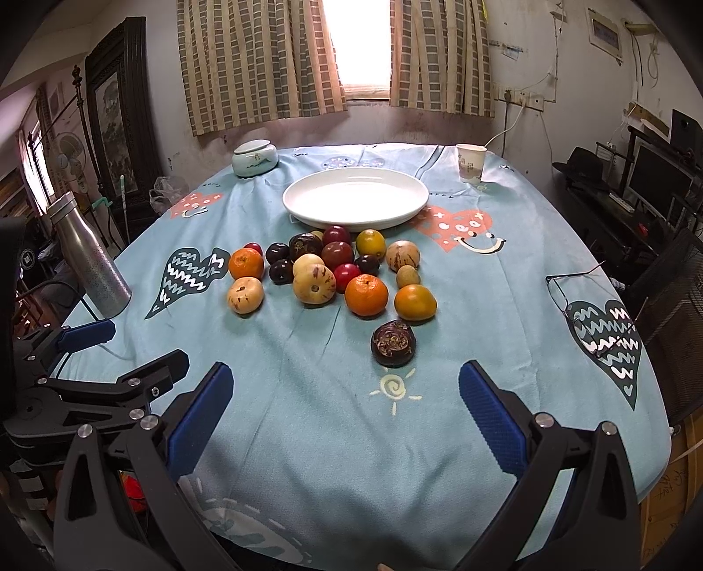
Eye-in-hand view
How long would a straight line from the small yellow fruit seen at 245,296 to the paper cup seen at 472,155 be in cm? Round it.
=> Straight line: 52 cm.
How long would a straight line from the white plate seen at 357,199 to the dark fruit seen at 394,344 be in cm? Round it.
=> Straight line: 33 cm.
Say which is more distant from the camera: the paper cup seen at 472,155 or the small yellow fruit seen at 245,296.
=> The paper cup sits farther back.
Before I do anything, I need to know how wide the dark fruit seen at 394,344 is. (Unit: cm) Round it.
=> I'd estimate 4 cm.
